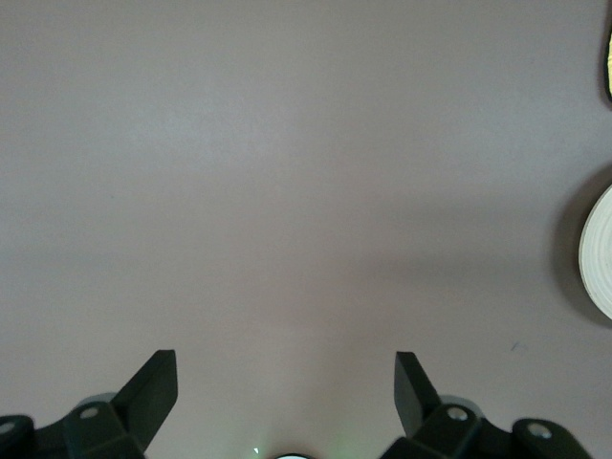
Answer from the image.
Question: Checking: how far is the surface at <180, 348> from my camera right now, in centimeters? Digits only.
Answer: 68.1

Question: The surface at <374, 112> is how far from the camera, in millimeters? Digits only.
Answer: 589

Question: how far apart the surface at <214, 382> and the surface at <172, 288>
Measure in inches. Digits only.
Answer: 7.7

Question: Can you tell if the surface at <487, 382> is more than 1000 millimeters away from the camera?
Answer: No

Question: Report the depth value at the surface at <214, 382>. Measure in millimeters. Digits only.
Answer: 691

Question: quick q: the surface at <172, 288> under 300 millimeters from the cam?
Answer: No

